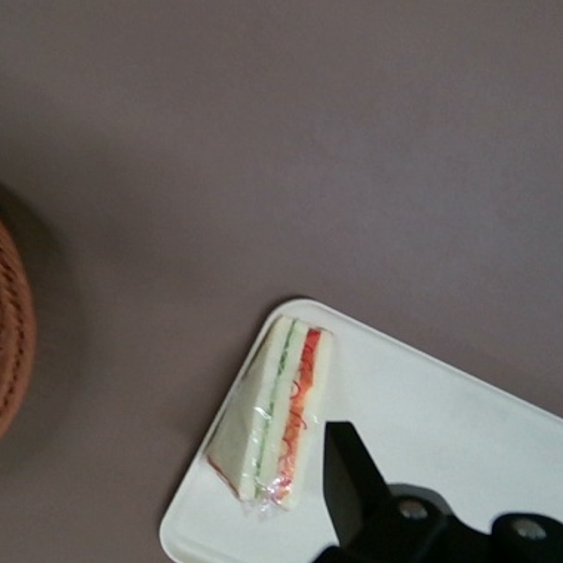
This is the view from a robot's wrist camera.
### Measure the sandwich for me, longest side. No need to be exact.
roughly 145 mm

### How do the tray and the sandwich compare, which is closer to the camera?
the sandwich

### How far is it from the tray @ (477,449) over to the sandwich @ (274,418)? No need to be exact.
roughly 201 mm

